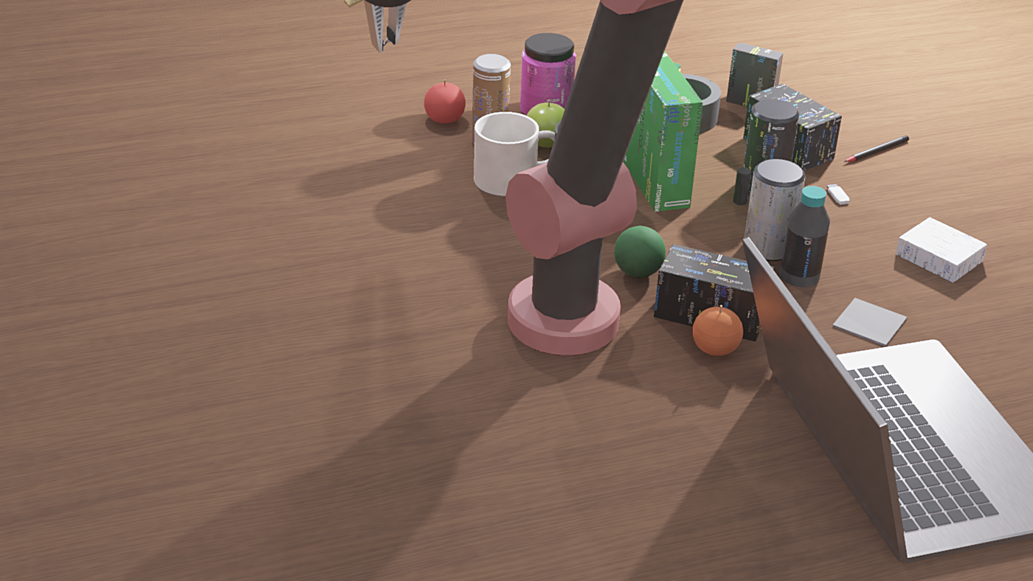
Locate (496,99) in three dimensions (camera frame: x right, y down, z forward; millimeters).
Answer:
(-29, -273, 2170)

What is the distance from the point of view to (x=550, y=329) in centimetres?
181.3

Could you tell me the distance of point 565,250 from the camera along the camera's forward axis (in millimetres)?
1753

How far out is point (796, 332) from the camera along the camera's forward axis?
1.61 metres

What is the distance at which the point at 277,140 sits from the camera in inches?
87.65

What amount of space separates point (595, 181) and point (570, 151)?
47 mm

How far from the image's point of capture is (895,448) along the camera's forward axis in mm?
1692

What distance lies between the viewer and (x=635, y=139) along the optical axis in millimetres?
2143

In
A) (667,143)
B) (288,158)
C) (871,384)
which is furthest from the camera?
(288,158)

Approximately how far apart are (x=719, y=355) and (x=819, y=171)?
49.3 centimetres

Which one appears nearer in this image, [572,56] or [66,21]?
[572,56]

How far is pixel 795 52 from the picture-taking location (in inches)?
99.27

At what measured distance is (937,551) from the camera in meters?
1.57

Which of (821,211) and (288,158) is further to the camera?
(288,158)

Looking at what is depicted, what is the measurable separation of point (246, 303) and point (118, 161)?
1.334 feet

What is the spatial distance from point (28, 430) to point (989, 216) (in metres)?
1.31

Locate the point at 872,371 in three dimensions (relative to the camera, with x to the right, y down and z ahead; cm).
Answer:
(42.3, 9.7, 180.4)
